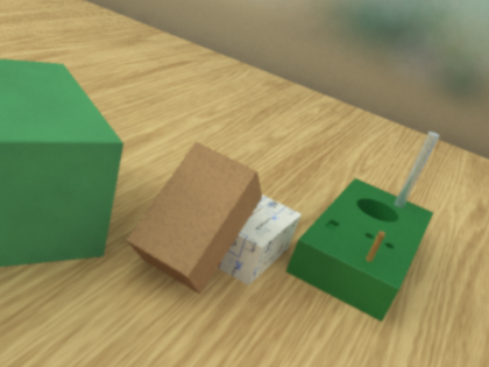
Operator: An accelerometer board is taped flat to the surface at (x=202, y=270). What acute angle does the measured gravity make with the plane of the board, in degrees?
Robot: 0°
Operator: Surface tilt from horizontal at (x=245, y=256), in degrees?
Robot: 90°
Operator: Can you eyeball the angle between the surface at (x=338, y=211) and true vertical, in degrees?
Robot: 90°
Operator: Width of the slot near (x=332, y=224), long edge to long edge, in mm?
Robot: 7 mm
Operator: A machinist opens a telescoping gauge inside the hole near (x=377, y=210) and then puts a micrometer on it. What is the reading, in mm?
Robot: 34 mm
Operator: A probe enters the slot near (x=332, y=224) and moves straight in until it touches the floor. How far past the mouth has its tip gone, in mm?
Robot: 3 mm
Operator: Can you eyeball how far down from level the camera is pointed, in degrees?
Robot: 26°
